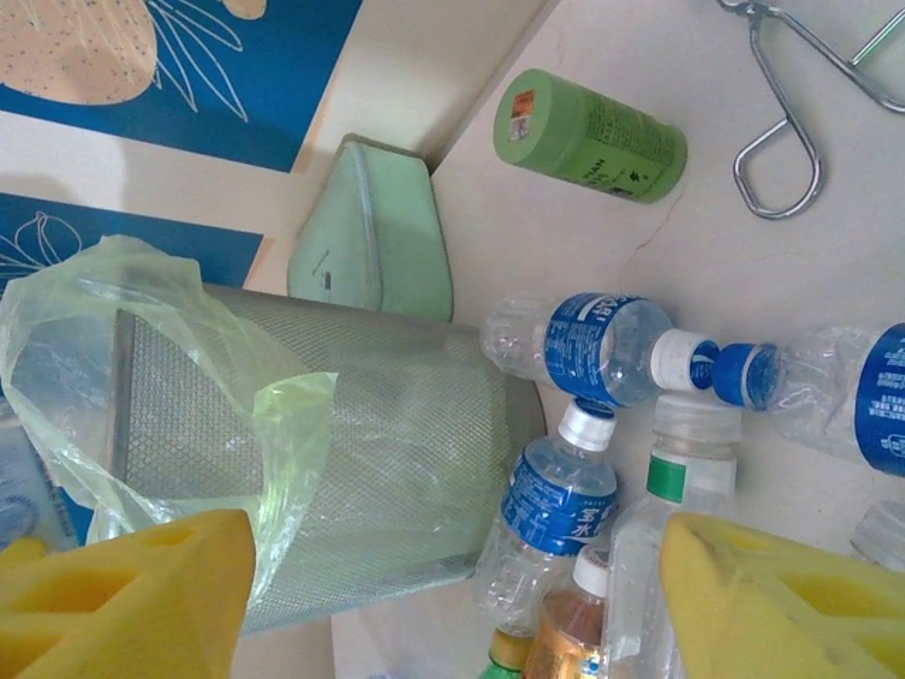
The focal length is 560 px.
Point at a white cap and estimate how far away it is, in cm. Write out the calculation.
Position in the image: (588, 423)
Edge pixels: (563, 415), (611, 433)
Apparent size = √((611 - 563)² + (433 - 415)²) = 51 px
Real size ≈ 2.9 cm
Distance from the camera = focal length × real size / apparent size = 560 × 2.9 / 51 = 31.8 cm
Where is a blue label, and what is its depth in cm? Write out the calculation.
Position in the image: (881, 388)
Edge pixels: (879, 340), (879, 468)
Apparent size = 468 - 340 = 128 px
Real size ≈ 4.6 cm
Distance from the camera = focal length × real size / apparent size = 560 × 4.6 / 128 = 20.1 cm
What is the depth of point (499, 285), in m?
0.482
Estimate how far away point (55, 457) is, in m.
0.235
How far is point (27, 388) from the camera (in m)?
0.234
